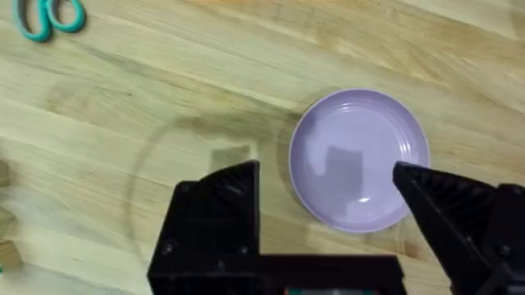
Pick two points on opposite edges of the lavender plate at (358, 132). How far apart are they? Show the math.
Physical span ≈ 17.5 cm
Edges: (327, 224), (385, 95)
Span in pixels = √((385 - 327)² + (224 - 95)²) = 141 px
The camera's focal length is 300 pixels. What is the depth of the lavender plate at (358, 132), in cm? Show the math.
Depth = focal length · physical span / span in pixels = 300 · 17.5 / 141 = 37.2 cm
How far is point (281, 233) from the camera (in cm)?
38.0
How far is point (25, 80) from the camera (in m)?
0.37
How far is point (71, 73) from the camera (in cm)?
37.5
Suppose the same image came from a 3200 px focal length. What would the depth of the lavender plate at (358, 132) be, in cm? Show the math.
Depth = focal length · physical span / span in pixels = 3200 · 17.5 / 141 = 397.2 cm
